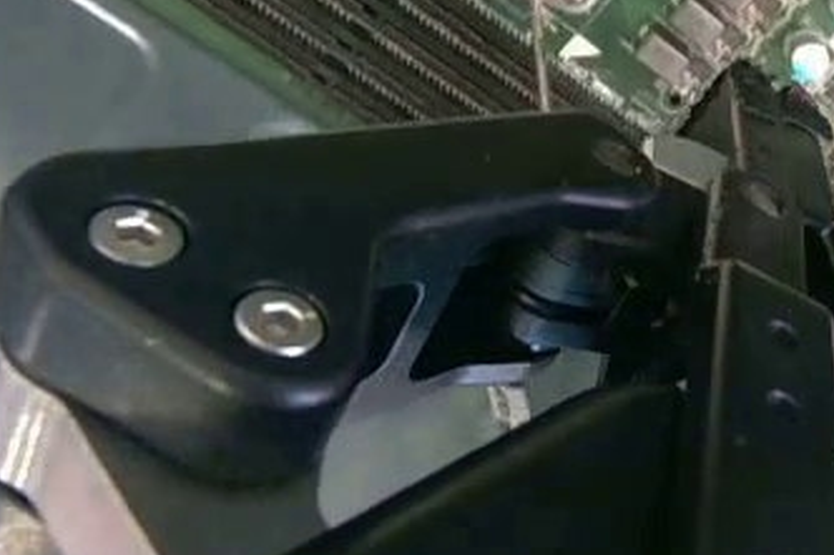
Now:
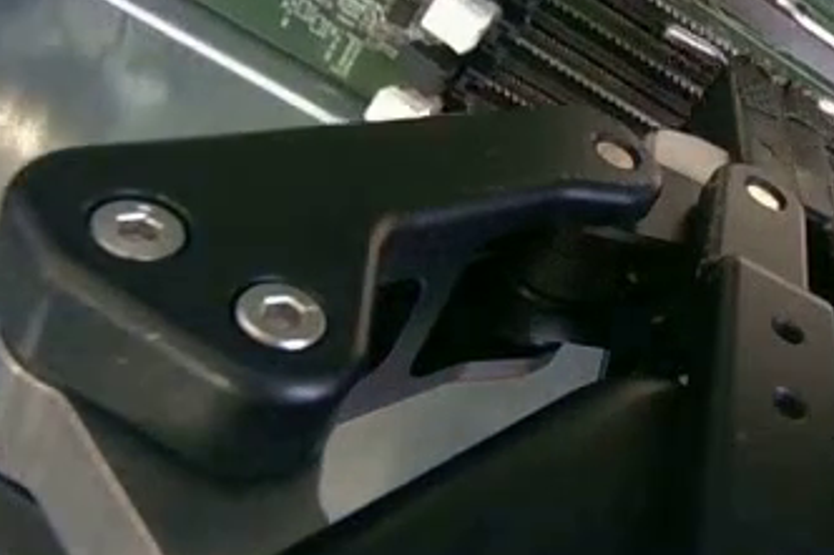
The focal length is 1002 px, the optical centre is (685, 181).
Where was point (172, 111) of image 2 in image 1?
out of view
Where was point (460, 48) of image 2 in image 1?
out of view
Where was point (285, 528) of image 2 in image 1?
on the gripper
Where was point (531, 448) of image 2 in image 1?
on the gripper
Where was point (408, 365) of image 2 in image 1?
on the gripper
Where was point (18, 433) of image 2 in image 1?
on the gripper
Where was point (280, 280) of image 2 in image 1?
on the gripper
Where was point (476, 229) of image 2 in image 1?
on the gripper
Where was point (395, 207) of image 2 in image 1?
on the gripper
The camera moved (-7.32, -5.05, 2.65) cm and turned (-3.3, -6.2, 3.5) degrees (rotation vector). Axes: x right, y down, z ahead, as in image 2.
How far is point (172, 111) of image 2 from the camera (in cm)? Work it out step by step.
Match in image 1: out of view, so can't triangulate
Depth ≈ 15.4 cm
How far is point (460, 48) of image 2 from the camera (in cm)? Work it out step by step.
Match in image 1: out of view, so can't triangulate
Depth ≈ 14.9 cm
